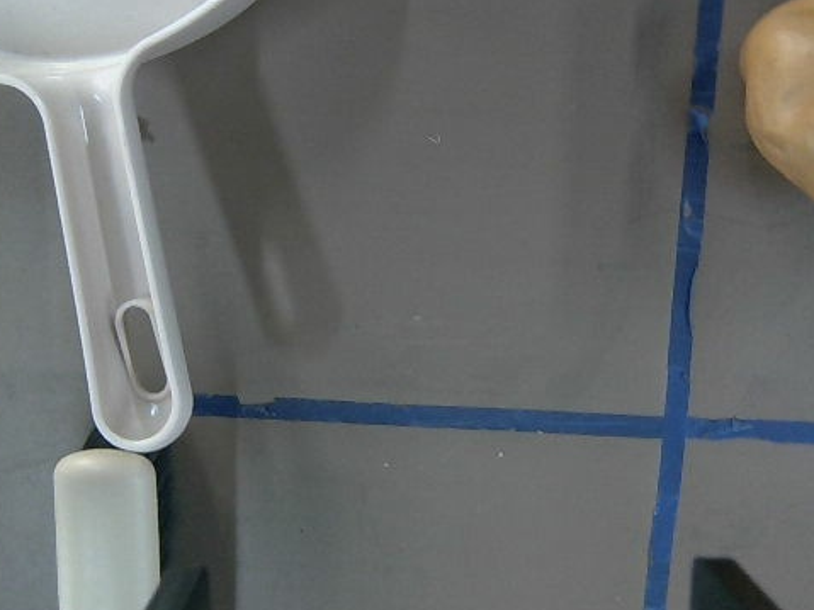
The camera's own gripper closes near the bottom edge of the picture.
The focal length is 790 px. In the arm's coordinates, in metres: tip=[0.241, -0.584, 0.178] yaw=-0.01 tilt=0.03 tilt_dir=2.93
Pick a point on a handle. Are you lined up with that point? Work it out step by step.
Handle: at (116, 184)
Where the gripper would land: (428, 393)
Gap right in the image ≈ -0.106 m
Gap up in the image ≈ 0.088 m
Image right, in the arm's axes = (cos(yaw), sin(yaw)) = (cos(-0.01), sin(-0.01)) = (1.000, -0.010)
Image up, in the arm's axes = (-sin(yaw), cos(yaw)) = (0.010, 1.000)
Move = gap right · image right + gap up · image up = -0.106 · (1.000, -0.010) + 0.088 · (0.010, 1.000) = (-0.105, 0.089) m
Target = tip + move = (0.241, -0.584) + (-0.105, 0.089) = (0.136, -0.495) m
Length of the move = √((-0.105)² + 0.089²) = 0.138 m
Lined up (within 0.02 m)? 0.138 ≥ 0.02, so no
